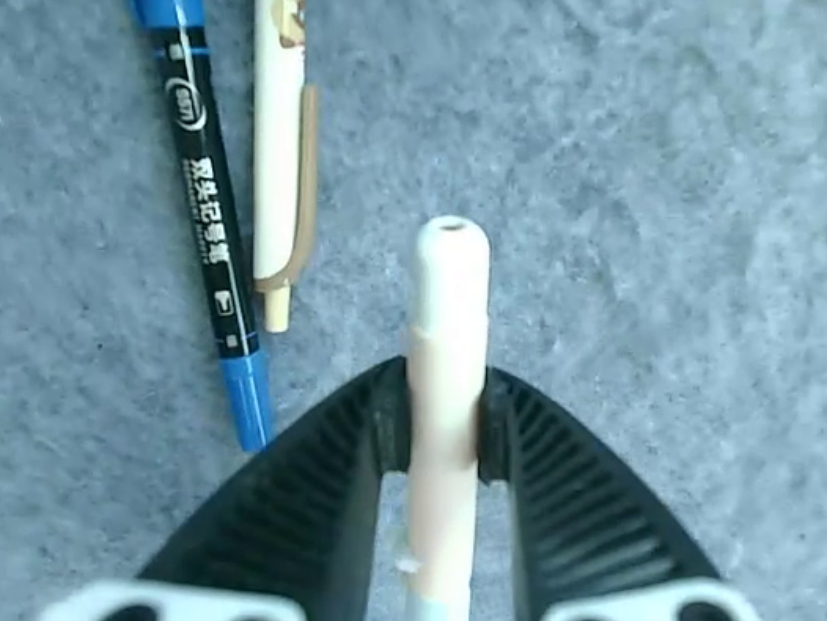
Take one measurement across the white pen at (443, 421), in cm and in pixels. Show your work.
True size ~ 1.1 cm
Opposite edges: (411, 420), (477, 424)
Size in pixels = sqrt((477 - 411)**2 + (424 - 420)**2) = 66 px
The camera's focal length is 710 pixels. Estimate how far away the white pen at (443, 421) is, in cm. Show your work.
Distance from the camera = focal length * true size / size in pixels = 710 * 1.1 / 66 = 11.8 cm
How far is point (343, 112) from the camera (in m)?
0.17
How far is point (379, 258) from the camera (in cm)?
17.8
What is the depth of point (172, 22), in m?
0.15
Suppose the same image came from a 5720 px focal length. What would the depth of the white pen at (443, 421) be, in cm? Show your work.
Distance from the camera = focal length * true size / size in pixels = 5720 * 1.1 / 66 = 95.3 cm
